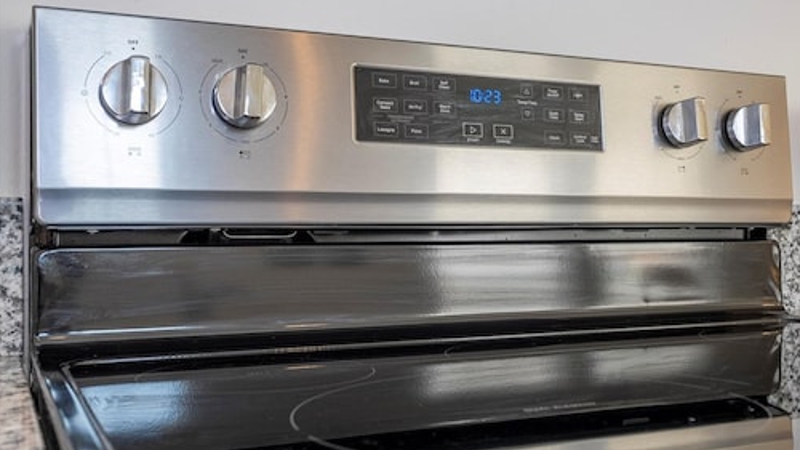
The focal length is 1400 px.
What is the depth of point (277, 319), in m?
1.359
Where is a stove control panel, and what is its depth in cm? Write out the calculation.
Location: (389, 130)
Endpoints: (37, 117), (786, 156)
Apparent size = √((786 - 37)² + (156 - 117)²) = 750 px
Physical size ≈ 74.3 cm
Depth = focal length · physical size / apparent size = 1400 · 74.3 / 750 = 138.7 cm
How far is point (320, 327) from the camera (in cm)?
137.4
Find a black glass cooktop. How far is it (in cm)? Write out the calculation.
Location: (416, 397)
Endpoints: (95, 417), (776, 378)
Apparent size = √((776 - 95)² + (417 - 378)²) = 682 px
Physical size ≈ 57.1 cm
Depth = focal length · physical size / apparent size = 1400 · 57.1 / 682 = 117.2 cm
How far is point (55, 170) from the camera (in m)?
1.267
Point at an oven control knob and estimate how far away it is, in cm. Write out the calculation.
Location: (133, 90)
Endpoints: (116, 119), (149, 60)
Apparent size = √((149 - 116)² + (119 - 60)²) = 68 px
Physical size ≈ 6.2 cm
Depth = focal length · physical size / apparent size = 1400 · 6.2 / 68 = 127.6 cm
